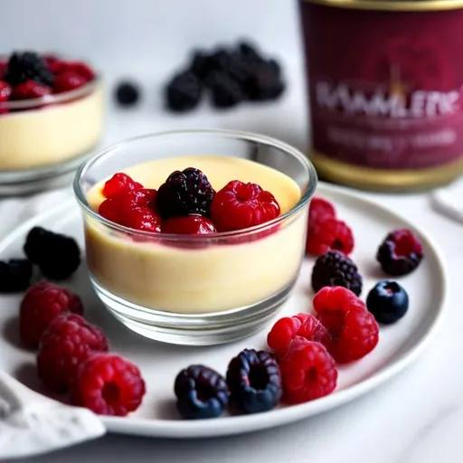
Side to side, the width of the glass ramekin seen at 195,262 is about 0.077 m.
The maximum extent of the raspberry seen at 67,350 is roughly 0.025 m.
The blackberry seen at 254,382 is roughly 0.021 m across.
